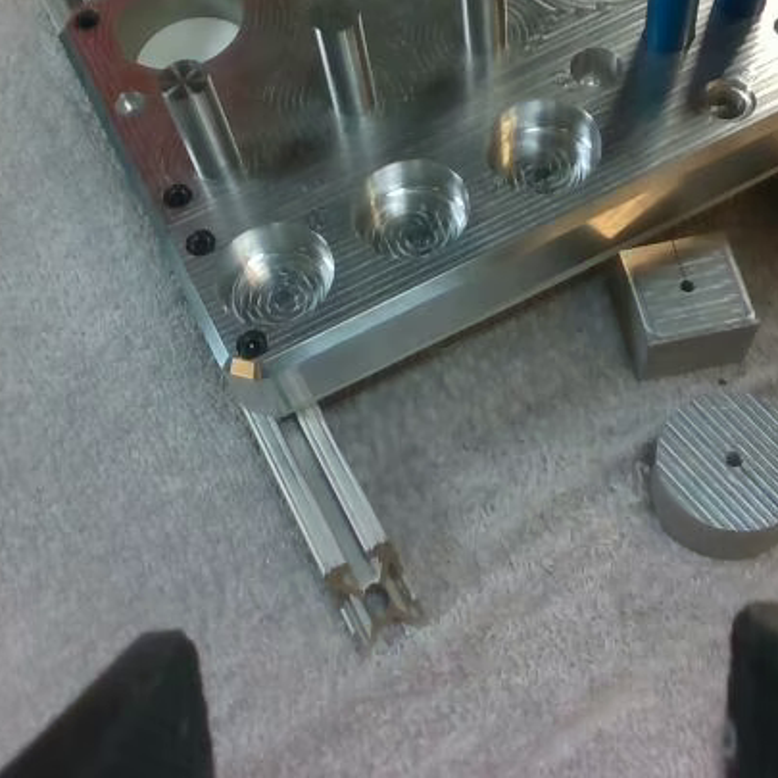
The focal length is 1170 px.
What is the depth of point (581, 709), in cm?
37.5
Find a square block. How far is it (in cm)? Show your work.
Pixel: (684, 308)
Opposite edges: (669, 240), (701, 368)
Size in the image = √((701 - 669)² + (368 - 240)²) = 132 px
Actual size ≈ 4.8 cm
Distance = focal length · actual size / size in the image = 1170 · 4.8 / 132 = 42.5 cm
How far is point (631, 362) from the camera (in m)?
0.432
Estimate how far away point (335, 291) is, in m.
0.391
